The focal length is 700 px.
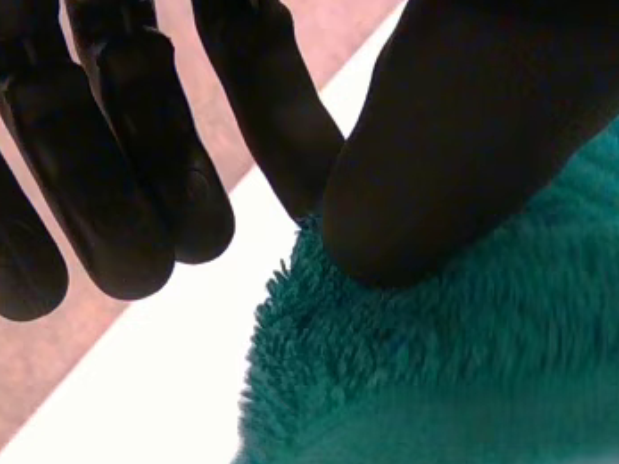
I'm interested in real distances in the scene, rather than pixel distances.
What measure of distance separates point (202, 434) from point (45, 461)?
206mm

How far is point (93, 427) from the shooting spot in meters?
0.535

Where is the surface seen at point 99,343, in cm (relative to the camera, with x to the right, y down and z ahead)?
(-21.1, 11.1, 67.5)

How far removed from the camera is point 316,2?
81.9 cm

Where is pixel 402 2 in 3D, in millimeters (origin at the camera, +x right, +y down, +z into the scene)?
(105, -268, 879)

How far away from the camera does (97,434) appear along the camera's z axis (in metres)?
0.518

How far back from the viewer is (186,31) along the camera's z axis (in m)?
0.733

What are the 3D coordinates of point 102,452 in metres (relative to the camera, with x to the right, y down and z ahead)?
(-0.152, 0.163, 0.490)

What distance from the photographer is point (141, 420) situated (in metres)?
0.490

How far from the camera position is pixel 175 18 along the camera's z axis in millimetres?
727

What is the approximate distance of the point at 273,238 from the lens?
0.586 meters

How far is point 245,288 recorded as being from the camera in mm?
549

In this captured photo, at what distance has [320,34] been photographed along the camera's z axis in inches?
32.40
